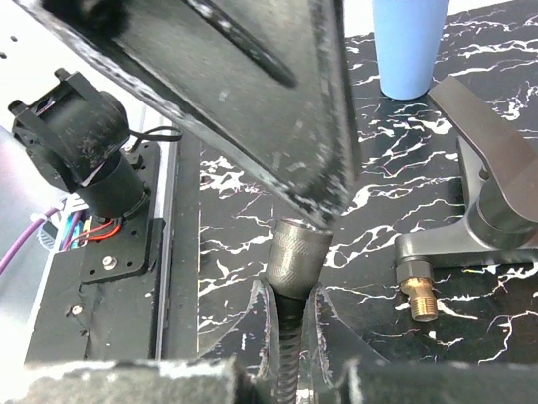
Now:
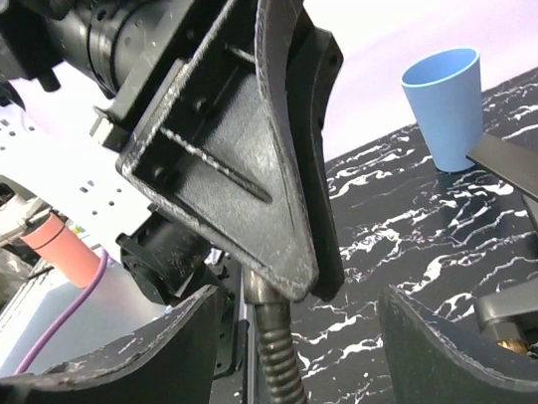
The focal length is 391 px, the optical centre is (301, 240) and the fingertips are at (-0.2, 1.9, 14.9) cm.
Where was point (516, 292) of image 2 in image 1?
[434, 233]
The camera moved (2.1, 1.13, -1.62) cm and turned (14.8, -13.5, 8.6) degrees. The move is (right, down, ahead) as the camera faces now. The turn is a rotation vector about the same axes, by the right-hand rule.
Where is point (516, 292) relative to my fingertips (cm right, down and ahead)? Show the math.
In image 1: (434, 233)
Lens distortion: small
Without the rotation = (434, 233) rotated by (-14.8, 13.5, -8.6) degrees = (558, 311)
Shift in x = 558 - 516 = 42 px
Pixels from centre = 558 - 301 = 257 px
Depth = (focal length * move right - pixels from centre * move ahead) / shift = (391 * 2.1 - 257 * (-1.62)) / 42 = (821.1 - (-416.34)) / 42 = 1237.44 / 42 = 29.5 cm
Right of the camera ~ 16.4 cm
Down from the camera ~ 4.0 cm
Offset = (right, down, depth) - fingertips = (16.4, 4.0, 29.5) - (-0.2, 1.9, 14.9) = (16.6, 2.1, 14.6) cm
Between the fingers? no
